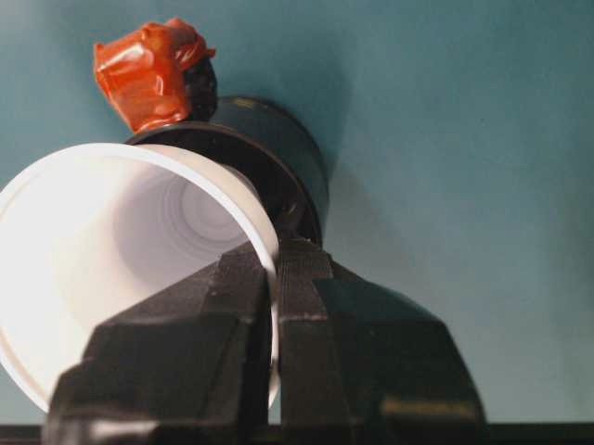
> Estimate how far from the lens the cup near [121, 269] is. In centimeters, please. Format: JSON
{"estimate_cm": 15.9}
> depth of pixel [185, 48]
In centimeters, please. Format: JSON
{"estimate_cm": 16.9}
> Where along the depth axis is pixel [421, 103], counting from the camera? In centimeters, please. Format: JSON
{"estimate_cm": 21.7}
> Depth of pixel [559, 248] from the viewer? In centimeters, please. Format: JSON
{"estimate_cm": 23.5}
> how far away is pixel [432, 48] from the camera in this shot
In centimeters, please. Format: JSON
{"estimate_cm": 20.9}
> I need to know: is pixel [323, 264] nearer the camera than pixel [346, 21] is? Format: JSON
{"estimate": true}
